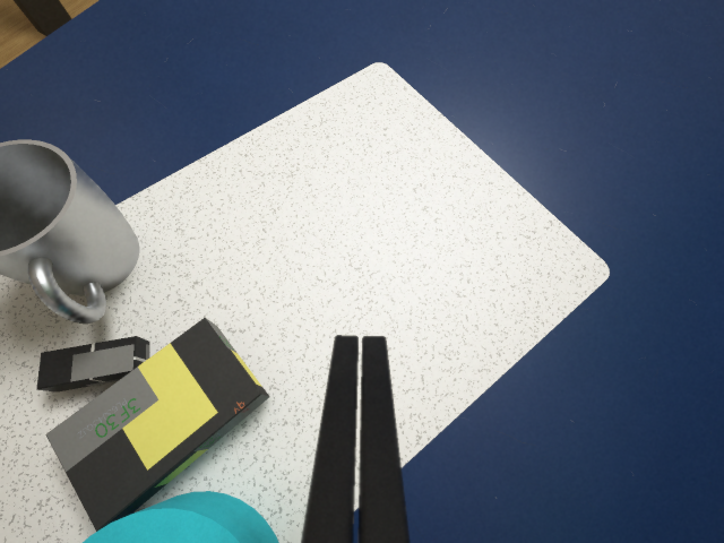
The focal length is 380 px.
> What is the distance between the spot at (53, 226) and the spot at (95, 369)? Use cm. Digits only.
8.7
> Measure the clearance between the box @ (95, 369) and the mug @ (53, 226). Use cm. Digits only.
1.3
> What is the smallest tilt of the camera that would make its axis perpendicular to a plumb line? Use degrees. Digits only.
68
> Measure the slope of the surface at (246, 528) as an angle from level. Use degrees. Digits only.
90
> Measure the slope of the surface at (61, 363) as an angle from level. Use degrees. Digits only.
0
